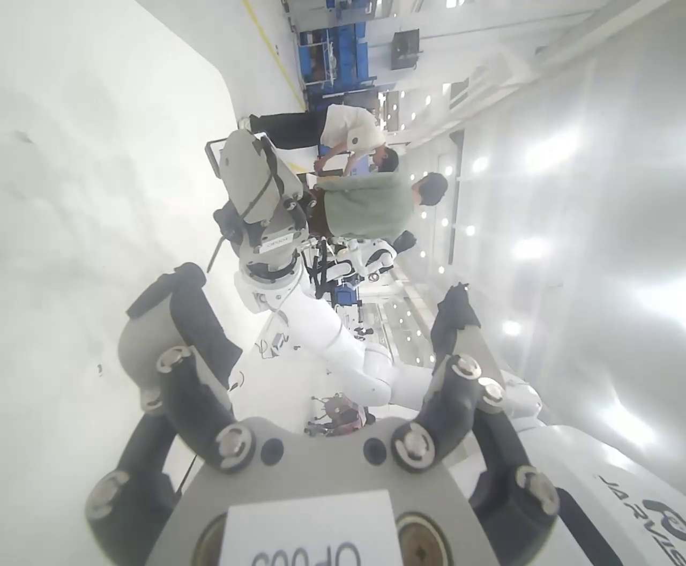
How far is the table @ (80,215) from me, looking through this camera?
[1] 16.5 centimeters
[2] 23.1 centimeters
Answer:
2
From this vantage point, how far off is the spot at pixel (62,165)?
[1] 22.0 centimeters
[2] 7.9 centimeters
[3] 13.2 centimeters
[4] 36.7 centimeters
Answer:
1
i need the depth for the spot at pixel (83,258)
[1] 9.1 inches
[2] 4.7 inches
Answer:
1
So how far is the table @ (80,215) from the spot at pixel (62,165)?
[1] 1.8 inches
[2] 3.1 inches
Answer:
1
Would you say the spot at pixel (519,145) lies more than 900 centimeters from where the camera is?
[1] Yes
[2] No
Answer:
2
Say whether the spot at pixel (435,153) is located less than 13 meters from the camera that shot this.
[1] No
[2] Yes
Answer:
2
